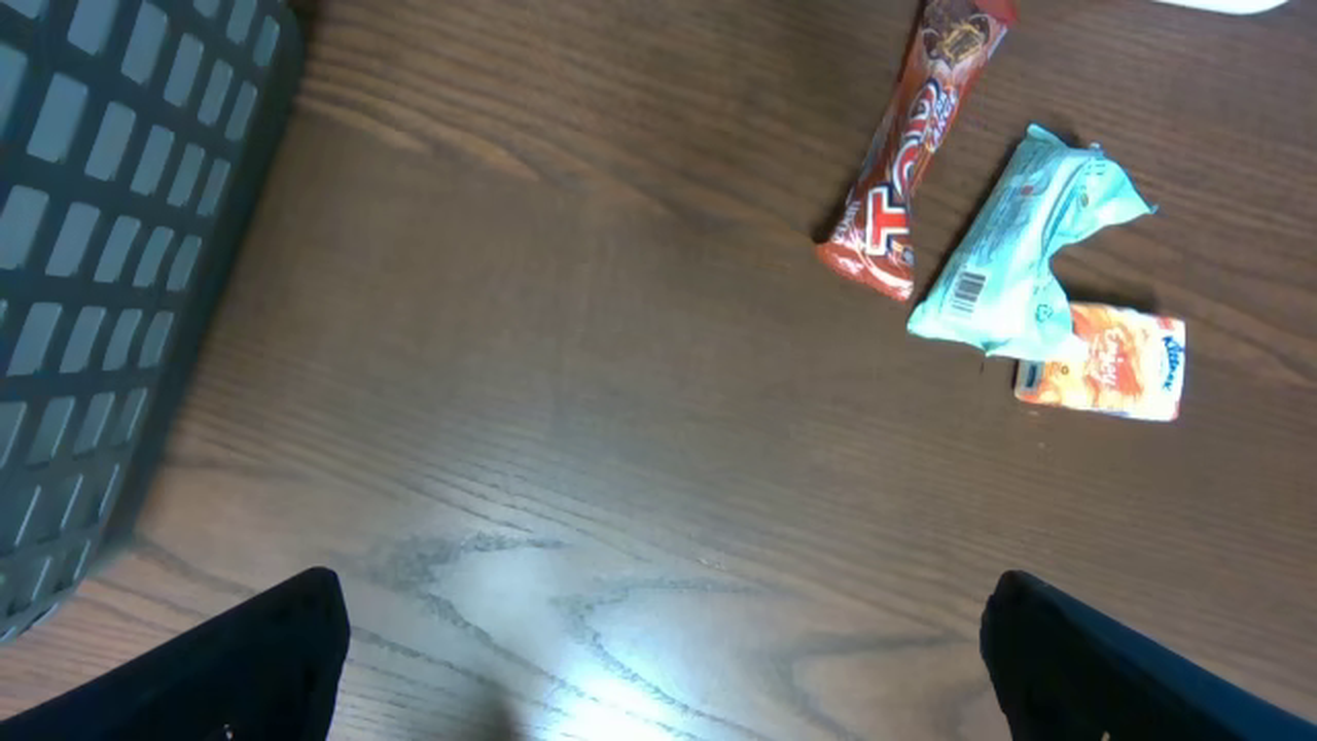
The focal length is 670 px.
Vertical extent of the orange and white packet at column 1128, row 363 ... 0.030 m
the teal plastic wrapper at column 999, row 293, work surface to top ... 0.050 m
